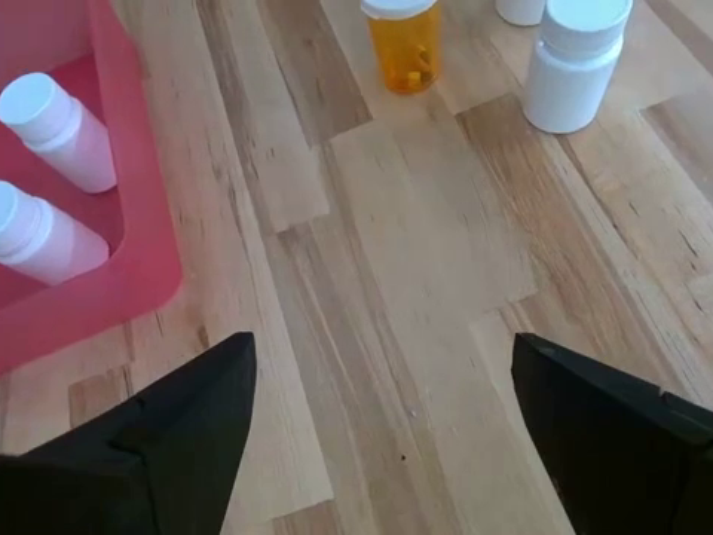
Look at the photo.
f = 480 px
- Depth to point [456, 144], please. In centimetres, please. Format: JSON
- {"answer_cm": 28.0}
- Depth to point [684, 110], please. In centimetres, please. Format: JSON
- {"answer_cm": 26.1}
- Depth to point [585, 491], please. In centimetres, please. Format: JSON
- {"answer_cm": 8.1}
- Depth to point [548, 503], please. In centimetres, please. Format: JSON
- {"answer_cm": 20.5}
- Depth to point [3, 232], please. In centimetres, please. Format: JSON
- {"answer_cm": 22.8}
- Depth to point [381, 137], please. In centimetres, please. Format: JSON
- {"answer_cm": 29.2}
